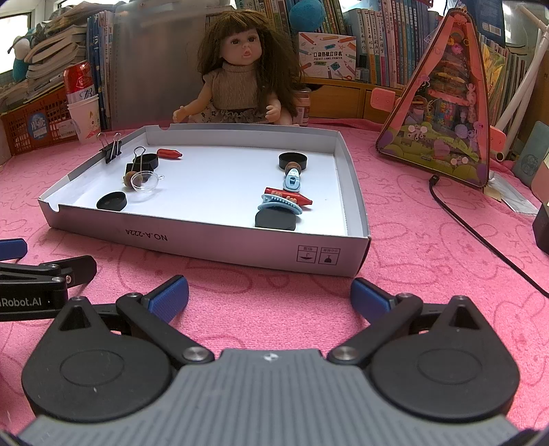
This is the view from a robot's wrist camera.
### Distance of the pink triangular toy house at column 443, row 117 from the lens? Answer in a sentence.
Seen from the camera, the pink triangular toy house at column 443, row 117 lies at a depth of 11.0 in.

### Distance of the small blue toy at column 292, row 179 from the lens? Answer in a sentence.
Seen from the camera, the small blue toy at column 292, row 179 lies at a depth of 9.9 in.

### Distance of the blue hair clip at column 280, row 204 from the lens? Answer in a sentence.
Seen from the camera, the blue hair clip at column 280, row 204 lies at a depth of 8.5 in.

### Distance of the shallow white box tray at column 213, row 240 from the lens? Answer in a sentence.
Seen from the camera, the shallow white box tray at column 213, row 240 lies at a depth of 6.3 in.

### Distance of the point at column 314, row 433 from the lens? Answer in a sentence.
Seen from the camera, the point at column 314, row 433 lies at a depth of 1.3 in.

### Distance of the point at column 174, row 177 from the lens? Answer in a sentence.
Seen from the camera, the point at column 174, row 177 lies at a depth of 10.9 in.

